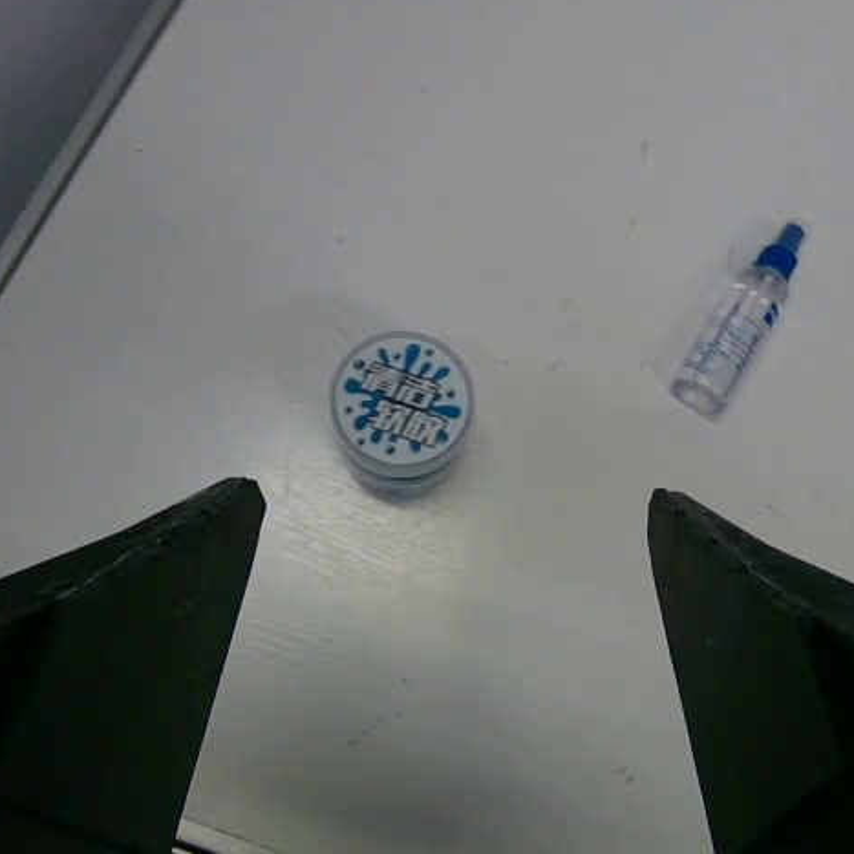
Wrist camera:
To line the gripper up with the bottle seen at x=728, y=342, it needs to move fourteen centimetres to the right.
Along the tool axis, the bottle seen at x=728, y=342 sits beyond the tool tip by twenty centimetres.
